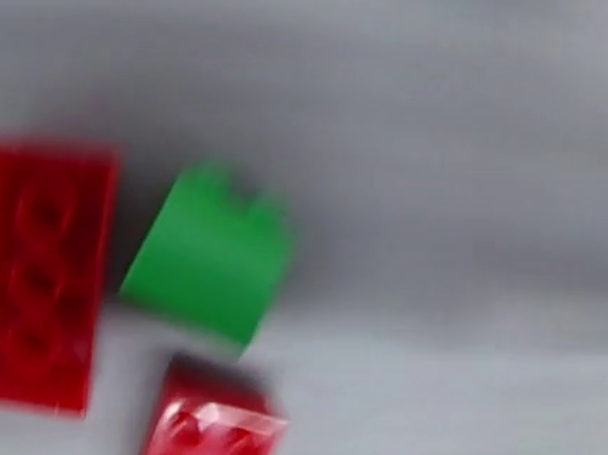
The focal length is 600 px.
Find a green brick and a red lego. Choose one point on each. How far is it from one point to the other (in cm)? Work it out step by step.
Green brick: at (214, 256), depth ≈ 12.9 cm
Red lego: at (45, 205), depth ≈ 13.0 cm
Offset in the image plane ≈ 4.0 cm
Depth offset = 13.0 - 12.9 = 0.1 cm
Distance = sqrt(offset in the image plane^2 + depth offset^2) = sqrt(4.0^2 + 0.1^2) = 4.0 cm
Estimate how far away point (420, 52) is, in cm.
15.1
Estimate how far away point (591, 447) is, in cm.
19.4
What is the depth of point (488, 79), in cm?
15.5
